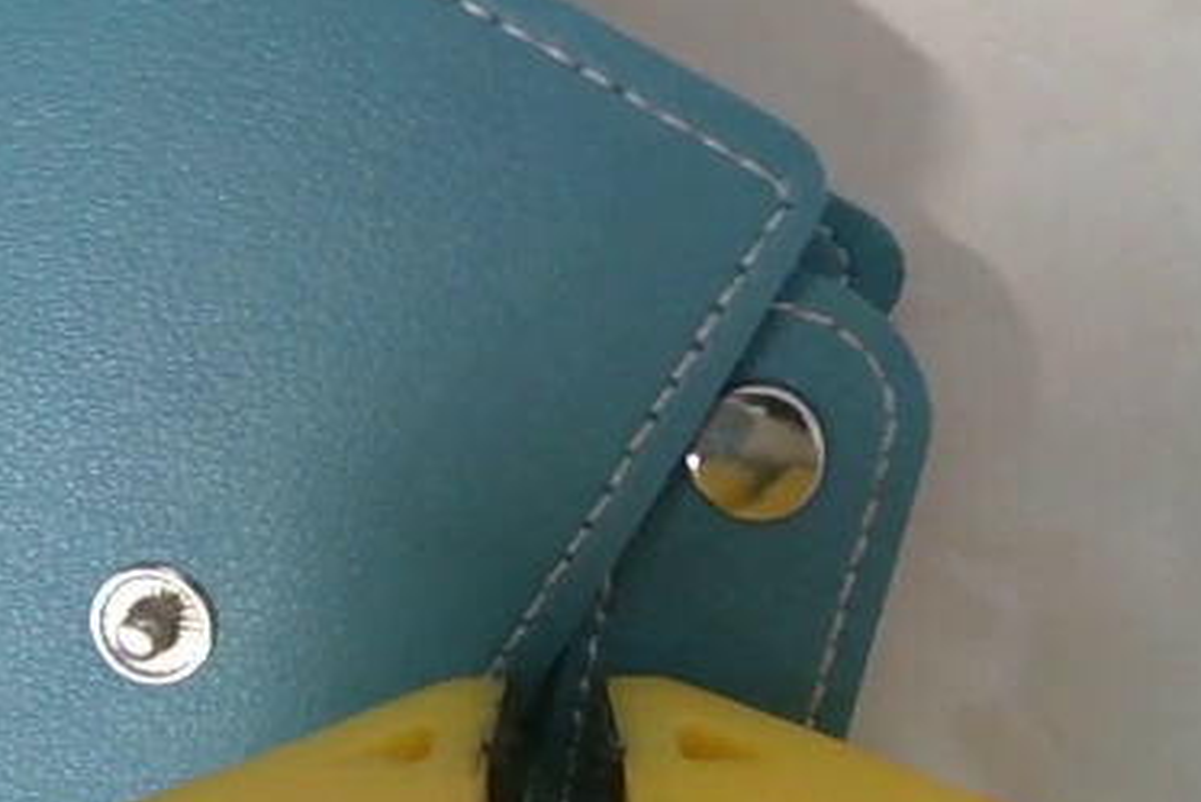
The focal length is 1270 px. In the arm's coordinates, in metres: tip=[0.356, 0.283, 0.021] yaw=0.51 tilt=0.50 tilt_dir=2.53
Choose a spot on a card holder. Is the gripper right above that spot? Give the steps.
Card holder: pixel (207, 233)
Spot straight below the gripper: (562, 740)
Offset right in the image ≈ -0.023 m
Offset up in the image ≈ 0.037 m
Image right, in the arm's axes = (cos(yaw), sin(yaw)) = (cos(0.51), sin(0.51)) = (0.873, 0.488)
Image up, in the arm's axes = (-sin(yaw), cos(yaw)) = (-0.488, 0.873)
Move = offset right · image right + offset up · image up = -0.023 · (0.873, 0.488) + 0.037 · (-0.488, 0.873) = (-0.038, 0.021) m
Goal = tip + move = (0.356, 0.283) + (-0.038, 0.021) = (0.318, 0.304) m
Length of the move = √((-0.038)² + 0.021²) = 0.043 m
Lined up (within 0.02 m)? 0.043 ≥ 0.02, so no
